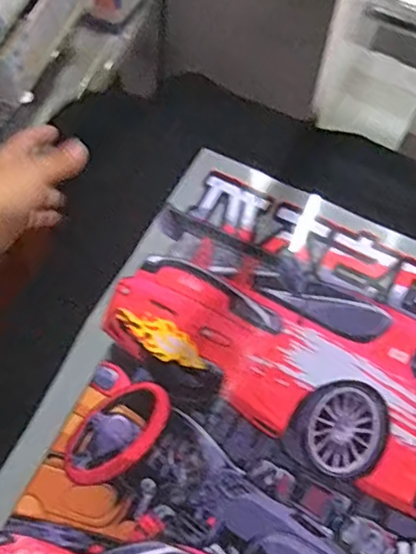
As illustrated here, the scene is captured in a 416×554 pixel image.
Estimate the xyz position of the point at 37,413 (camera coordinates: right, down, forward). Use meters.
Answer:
(-0.131, 0.106, 0.460)

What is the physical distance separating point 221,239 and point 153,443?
0.176 meters

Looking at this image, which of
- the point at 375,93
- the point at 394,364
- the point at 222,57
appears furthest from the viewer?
the point at 222,57

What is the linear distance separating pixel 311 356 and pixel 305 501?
4.18 inches

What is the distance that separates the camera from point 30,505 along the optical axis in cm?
43.8

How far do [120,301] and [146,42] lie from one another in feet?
1.482

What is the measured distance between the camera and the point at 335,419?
0.458m

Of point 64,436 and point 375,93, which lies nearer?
point 64,436

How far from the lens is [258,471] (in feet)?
1.463

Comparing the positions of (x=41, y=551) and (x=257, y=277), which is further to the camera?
(x=257, y=277)

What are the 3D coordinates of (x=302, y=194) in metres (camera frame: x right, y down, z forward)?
(0.086, -0.076, 0.566)

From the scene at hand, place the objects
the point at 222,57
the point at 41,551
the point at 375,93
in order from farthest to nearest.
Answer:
the point at 222,57
the point at 375,93
the point at 41,551

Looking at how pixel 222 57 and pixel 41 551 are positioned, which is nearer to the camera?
pixel 41 551

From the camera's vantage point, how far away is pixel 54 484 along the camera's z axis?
443 mm

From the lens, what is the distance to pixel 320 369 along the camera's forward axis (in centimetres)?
47.1

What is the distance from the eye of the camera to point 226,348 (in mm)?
479

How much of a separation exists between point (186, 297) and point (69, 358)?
0.346 ft

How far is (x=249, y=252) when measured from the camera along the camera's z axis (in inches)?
20.02

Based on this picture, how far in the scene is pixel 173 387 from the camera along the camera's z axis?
469 mm

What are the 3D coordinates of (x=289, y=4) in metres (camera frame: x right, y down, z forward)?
(0.110, -0.369, 0.832)

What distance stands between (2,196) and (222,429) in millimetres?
246

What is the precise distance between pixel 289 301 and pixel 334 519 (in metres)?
0.164

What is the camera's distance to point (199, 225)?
51.7cm
